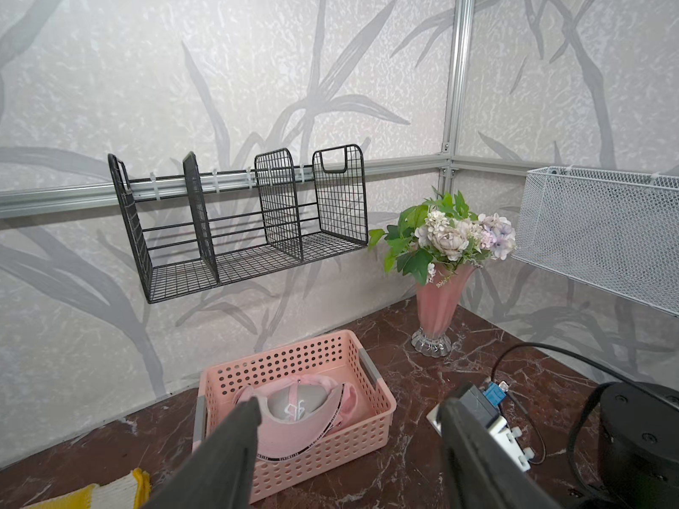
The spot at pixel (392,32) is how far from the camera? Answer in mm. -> About 655 millimeters
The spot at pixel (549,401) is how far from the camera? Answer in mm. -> About 537 millimeters
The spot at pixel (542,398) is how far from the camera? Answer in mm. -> About 543 millimeters
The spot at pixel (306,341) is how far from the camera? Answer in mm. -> About 594 millimeters
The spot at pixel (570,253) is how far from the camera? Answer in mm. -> About 623 millimeters
